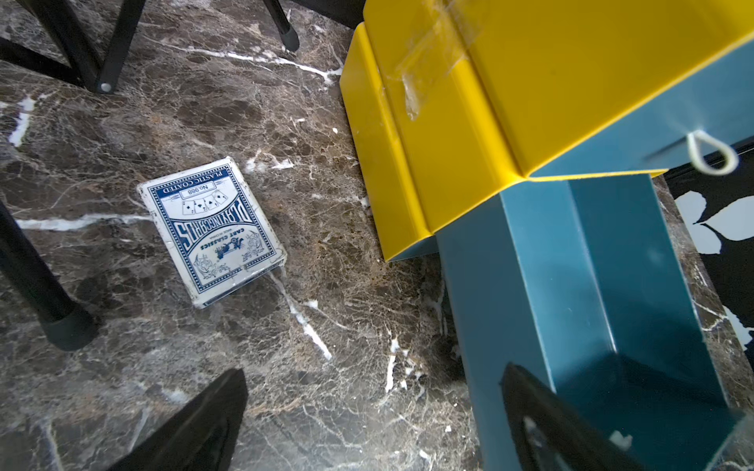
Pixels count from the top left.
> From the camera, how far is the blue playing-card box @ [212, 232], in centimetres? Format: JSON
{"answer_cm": 19.1}
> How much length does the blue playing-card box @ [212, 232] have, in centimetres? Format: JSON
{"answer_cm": 9.2}
